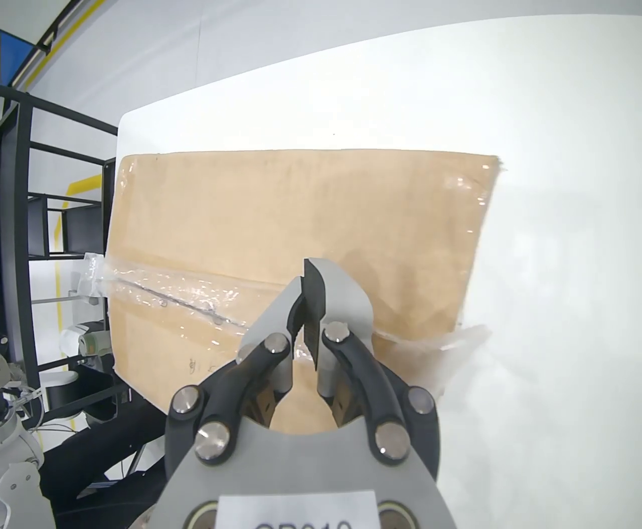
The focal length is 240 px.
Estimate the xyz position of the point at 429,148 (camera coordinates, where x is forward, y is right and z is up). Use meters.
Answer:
(0.262, 0.131, 0.131)

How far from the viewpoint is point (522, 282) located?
23.4 cm

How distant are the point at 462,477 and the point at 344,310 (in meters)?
0.330

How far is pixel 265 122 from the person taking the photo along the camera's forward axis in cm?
35.5

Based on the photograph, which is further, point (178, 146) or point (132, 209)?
point (178, 146)

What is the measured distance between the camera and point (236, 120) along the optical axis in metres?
0.378

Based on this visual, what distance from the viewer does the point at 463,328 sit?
0.259 meters

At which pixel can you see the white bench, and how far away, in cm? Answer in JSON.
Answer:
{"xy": [551, 150], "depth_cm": 21.5}

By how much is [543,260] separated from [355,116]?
26.1 cm

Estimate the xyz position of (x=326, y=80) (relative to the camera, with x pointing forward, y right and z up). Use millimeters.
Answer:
(309, 20, 246)

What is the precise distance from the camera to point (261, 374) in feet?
0.244

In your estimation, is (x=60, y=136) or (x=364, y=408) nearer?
(x=364, y=408)

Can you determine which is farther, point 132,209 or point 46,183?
point 46,183

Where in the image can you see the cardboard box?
[281,215]

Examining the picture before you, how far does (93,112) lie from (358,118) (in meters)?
2.215

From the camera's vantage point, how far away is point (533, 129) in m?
0.220

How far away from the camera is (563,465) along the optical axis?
0.723 ft

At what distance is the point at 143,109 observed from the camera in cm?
48.1
